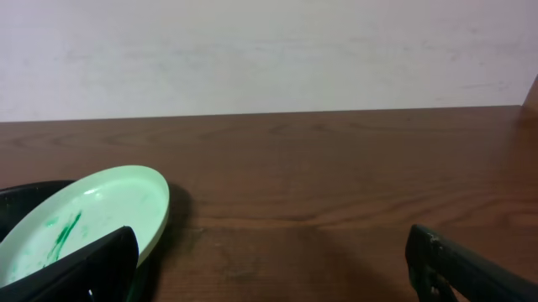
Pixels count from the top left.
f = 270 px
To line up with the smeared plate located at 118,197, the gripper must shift left.
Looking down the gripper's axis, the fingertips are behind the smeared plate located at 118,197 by 22 centimetres.
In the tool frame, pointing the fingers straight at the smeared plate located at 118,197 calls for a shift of 19 centimetres to the left and 13 centimetres down.
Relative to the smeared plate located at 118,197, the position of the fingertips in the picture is lower.
